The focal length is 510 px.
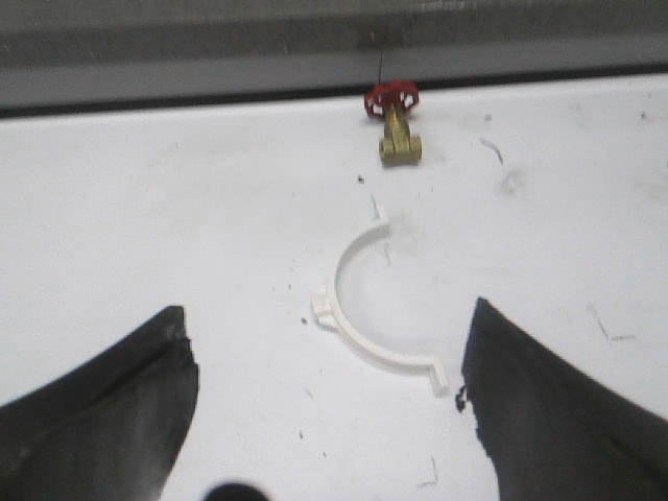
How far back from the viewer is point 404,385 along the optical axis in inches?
13.20

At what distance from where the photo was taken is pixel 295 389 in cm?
33.3

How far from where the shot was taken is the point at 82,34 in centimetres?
43.3

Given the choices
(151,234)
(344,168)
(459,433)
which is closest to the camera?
(459,433)

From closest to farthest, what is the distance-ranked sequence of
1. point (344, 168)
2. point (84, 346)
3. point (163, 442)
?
point (163, 442)
point (84, 346)
point (344, 168)

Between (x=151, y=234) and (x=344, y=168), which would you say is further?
(x=344, y=168)

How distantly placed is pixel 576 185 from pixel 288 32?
0.281m

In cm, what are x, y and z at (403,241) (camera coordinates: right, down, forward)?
(5.4, 1.1, 40.5)

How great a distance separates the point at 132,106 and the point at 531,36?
0.385 metres

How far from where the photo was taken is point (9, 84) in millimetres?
467

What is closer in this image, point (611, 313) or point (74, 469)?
point (74, 469)

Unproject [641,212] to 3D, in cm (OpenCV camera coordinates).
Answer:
(24.9, -1.2, 42.0)

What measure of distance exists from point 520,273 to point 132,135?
1.185ft

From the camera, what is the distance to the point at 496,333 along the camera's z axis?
10.3cm

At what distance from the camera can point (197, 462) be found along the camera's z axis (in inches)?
12.03

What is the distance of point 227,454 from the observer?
0.309m

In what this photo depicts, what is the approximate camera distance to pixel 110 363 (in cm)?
8.5

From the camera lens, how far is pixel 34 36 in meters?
0.430

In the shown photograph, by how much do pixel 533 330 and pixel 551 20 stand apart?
0.284 m

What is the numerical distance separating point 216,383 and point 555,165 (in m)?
0.334

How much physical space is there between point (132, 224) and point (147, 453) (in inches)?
13.95

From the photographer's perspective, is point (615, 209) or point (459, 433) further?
point (615, 209)

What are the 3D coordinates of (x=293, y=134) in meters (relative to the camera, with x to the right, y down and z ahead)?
(-0.039, -0.087, 0.480)
